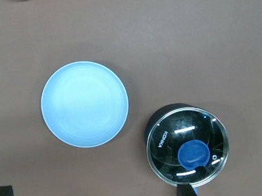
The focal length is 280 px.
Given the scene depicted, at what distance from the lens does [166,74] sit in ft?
2.13

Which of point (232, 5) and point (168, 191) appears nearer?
point (232, 5)

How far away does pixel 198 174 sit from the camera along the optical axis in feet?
1.93

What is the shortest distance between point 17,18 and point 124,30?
249 mm

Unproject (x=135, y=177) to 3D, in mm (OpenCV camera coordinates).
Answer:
(9, 194, 680)

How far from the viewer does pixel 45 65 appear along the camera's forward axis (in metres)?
0.63

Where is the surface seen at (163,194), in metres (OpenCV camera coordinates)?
(0.078, 0.236, 0.689)

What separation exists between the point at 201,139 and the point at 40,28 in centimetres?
42.9

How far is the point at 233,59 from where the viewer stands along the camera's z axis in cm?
65.3

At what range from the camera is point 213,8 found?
0.64 m

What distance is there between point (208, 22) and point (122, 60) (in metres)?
0.22

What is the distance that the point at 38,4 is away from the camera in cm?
61.4

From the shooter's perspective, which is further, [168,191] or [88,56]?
[168,191]

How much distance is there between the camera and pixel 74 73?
2.076ft

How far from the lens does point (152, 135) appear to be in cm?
57.7

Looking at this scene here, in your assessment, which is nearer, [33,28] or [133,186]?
[33,28]

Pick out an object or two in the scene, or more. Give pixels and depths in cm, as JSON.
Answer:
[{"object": "light blue plate", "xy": [84, 104], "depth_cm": 64.8}]

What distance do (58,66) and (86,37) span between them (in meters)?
0.09
